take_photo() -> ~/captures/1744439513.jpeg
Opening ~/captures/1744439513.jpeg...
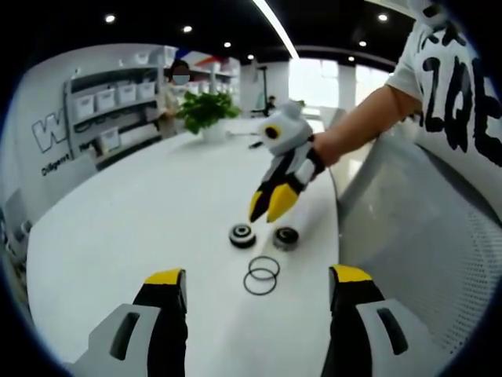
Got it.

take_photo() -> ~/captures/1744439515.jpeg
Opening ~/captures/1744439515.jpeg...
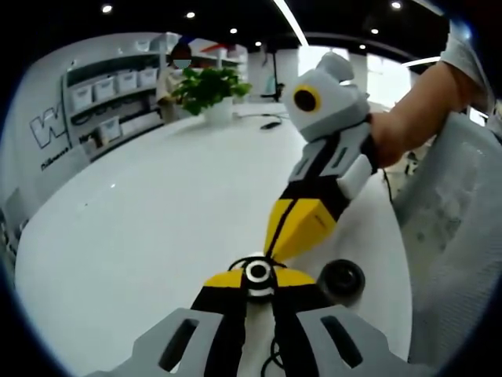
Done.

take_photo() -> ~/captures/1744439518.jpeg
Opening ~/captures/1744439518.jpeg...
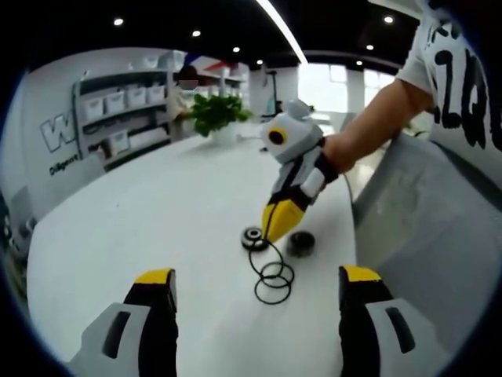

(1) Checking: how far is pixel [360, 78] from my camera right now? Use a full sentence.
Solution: The camera is separated from pixel [360, 78] by 319.9 cm.
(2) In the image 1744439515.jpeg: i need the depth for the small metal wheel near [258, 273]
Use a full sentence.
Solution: The small metal wheel near [258, 273] lies at roughly 12.7 cm from the camera.
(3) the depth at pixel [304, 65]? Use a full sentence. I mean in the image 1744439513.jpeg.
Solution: Seen from the camera, pixel [304, 65] lies at a depth of 369.3 cm.
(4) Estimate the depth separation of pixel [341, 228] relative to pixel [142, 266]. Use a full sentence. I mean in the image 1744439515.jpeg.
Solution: Seen from the camera, pixel [341, 228] lies further off than pixel [142, 266] by about 3.3 cm.
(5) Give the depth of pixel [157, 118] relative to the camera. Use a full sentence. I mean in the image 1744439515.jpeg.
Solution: Seen from the camera, pixel [157, 118] lies at a depth of 202.9 cm.
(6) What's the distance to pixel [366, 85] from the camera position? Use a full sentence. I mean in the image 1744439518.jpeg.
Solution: The distance from the camera to pixel [366, 85] is 320.4 cm.
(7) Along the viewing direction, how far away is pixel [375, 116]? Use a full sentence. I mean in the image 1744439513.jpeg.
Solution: Looking through the camera, pixel [375, 116] is about 23.9 cm away.
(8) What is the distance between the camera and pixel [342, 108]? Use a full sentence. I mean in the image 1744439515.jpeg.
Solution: Along the camera's viewing axis, pixel [342, 108] is 11.5 cm out.
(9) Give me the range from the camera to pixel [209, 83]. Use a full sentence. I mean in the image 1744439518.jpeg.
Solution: Pixel [209, 83] sits 281.6 cm from the camera.
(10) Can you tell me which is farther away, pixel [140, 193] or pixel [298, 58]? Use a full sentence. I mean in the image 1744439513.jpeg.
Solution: Ranking pixel [140, 193] and pixel [298, 58] by depth, the farther comes out as pixel [298, 58].
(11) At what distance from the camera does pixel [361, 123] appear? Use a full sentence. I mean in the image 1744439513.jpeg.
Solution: The photo places pixel [361, 123] at a depth of 25.2 cm.
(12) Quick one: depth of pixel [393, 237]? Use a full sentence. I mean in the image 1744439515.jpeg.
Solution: The photo places pixel [393, 237] at a depth of 14.7 cm.
